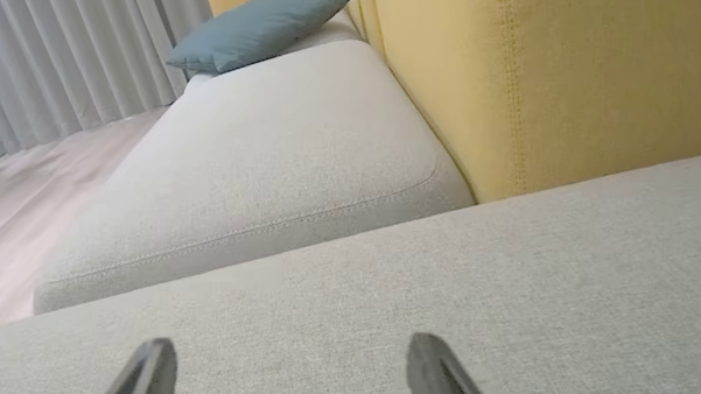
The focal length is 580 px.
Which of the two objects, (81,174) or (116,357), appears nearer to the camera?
(116,357)

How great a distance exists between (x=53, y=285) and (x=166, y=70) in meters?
3.330

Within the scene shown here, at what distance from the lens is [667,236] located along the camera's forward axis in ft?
1.192

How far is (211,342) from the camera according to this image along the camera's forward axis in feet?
1.175

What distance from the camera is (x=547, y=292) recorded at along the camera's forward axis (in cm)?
33.2

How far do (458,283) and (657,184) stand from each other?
0.615 feet

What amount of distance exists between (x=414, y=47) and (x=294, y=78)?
353 millimetres

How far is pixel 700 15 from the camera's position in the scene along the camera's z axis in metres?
0.541

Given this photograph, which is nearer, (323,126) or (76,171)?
(323,126)

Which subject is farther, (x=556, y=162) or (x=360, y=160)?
(x=360, y=160)

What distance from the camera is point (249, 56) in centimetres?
170.3

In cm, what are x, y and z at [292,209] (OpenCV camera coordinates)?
(-6.7, 1.4, 66.3)

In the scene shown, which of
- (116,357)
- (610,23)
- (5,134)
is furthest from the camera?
(5,134)

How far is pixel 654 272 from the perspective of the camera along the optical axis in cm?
33.0

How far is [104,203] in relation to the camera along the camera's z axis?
813 mm

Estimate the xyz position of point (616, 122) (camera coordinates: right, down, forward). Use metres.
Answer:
(0.240, -0.064, 0.572)

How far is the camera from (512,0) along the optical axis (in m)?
0.549

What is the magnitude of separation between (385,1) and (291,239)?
840mm

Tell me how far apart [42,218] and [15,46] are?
2.042 m

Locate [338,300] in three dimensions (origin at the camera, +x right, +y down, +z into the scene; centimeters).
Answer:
(-0.8, 6.7, 37.2)

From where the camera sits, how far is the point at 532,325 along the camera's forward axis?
12.00 inches

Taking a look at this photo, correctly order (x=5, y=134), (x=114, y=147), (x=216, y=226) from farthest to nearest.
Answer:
(x=5, y=134), (x=114, y=147), (x=216, y=226)

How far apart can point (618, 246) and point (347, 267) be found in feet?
0.566
